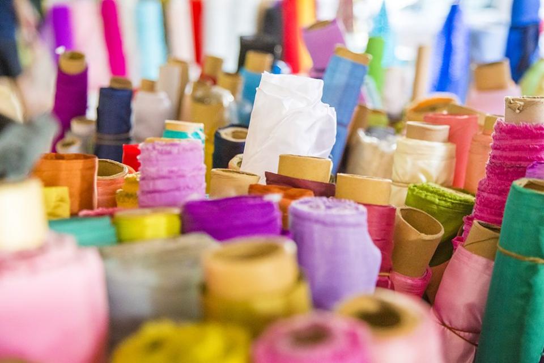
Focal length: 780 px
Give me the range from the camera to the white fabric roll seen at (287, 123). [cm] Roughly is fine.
Looks like 130 cm.

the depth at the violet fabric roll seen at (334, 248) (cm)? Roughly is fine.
It's about 98 cm away.

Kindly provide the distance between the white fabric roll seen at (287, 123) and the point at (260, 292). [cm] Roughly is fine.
Roughly 50 cm in a straight line.

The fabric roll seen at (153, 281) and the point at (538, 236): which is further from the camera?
The farther one is the point at (538, 236).

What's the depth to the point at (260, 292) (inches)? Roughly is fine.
I'd say 34 in.

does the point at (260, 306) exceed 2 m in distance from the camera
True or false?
false

